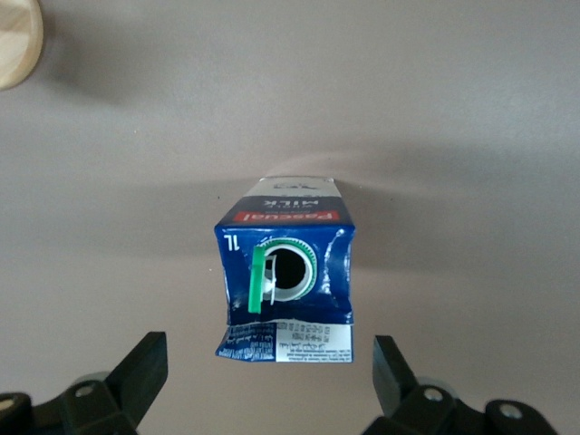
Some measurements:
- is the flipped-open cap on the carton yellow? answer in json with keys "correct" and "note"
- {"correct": false, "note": "the cap is green, not yellow"}
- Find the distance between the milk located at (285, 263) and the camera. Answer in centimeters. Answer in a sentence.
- Along the camera's viewing axis, the milk located at (285, 263) is 17.8 cm out.
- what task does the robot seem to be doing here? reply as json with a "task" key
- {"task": "reaching for the carton, probably to pick it up"}
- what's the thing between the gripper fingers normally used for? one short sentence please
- it's used for holding and pouring a drink.
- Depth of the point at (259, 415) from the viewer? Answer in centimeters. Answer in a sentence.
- The distance between the camera and the point at (259, 415) comes out to 43.9 cm.
